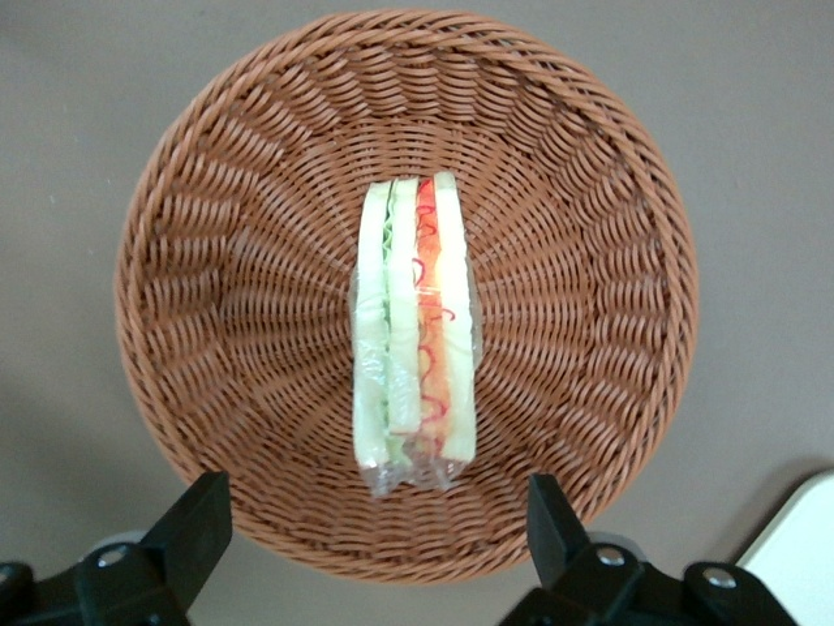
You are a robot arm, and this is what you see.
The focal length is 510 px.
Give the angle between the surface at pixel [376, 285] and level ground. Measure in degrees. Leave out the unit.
43
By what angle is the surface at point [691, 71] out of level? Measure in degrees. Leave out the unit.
0
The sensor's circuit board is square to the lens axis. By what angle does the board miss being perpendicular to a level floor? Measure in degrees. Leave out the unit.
81
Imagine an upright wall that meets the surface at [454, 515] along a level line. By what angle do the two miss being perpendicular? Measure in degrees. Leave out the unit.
57
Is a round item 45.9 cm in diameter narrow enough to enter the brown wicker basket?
No.
